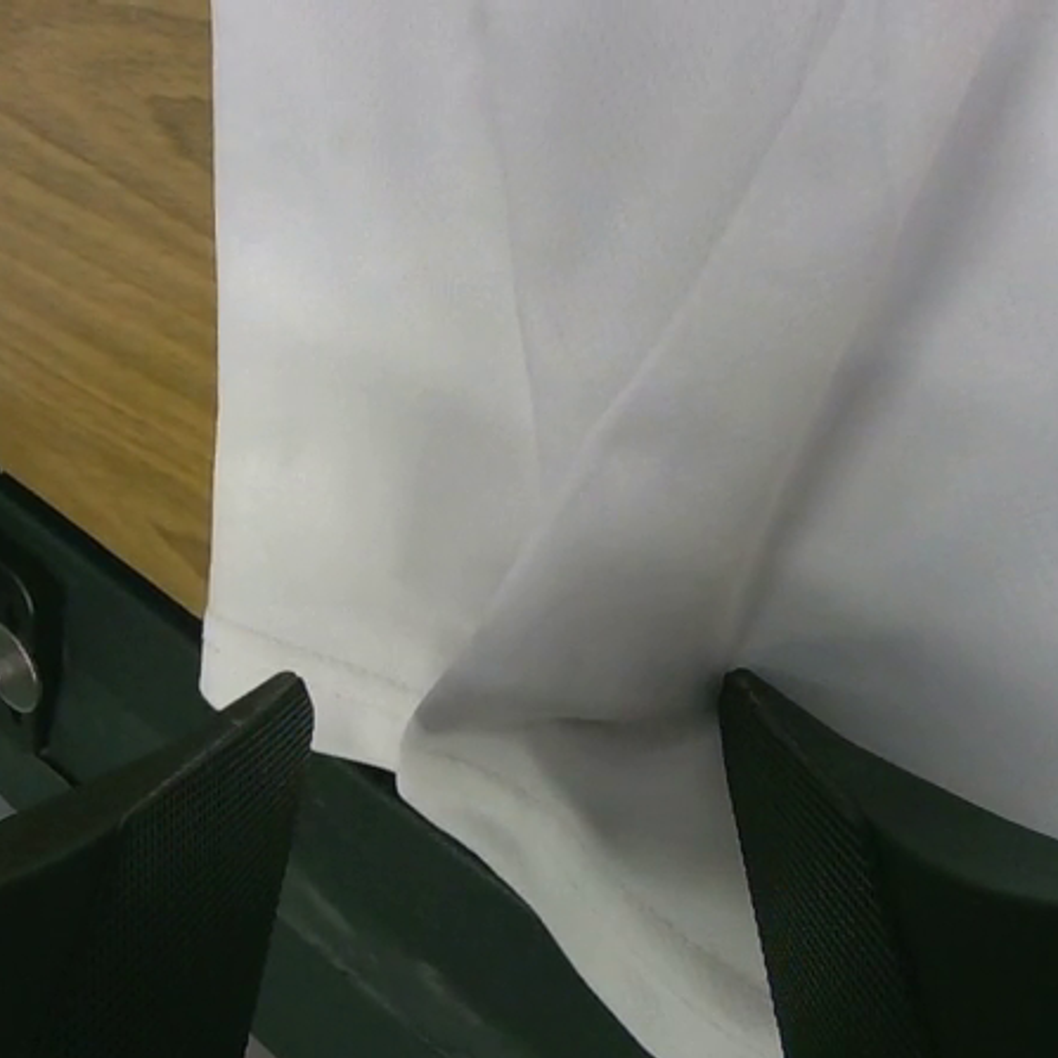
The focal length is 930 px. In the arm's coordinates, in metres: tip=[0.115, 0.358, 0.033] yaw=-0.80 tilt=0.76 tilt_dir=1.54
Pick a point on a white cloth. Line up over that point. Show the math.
White cloth: at (839, 349)
Spot straight below the gripper: (548, 669)
Offset right in the picture ≈ 0.042 m
Offset up in the picture ≈ 0.054 m
Picture right, in the arm's axes = (cos(yaw), sin(yaw)) = (cos(-0.80), sin(-0.80)) = (0.697, -0.717)
Picture up, in the arm's axes = (-sin(yaw), cos(yaw)) = (0.717, 0.697)
Move = offset right × picture right + offset up × picture up = 0.042 × (0.697, -0.717) + 0.054 × (0.717, 0.697) = (0.068, 0.008) m
Goal = tip + move = (0.115, 0.358) + (0.068, 0.008) = (0.183, 0.366) m
Distance to move = √(0.068² + 0.008²) = 0.068 m
Already lined up (within 0.02 m)? 0.068 ≥ 0.02, so no
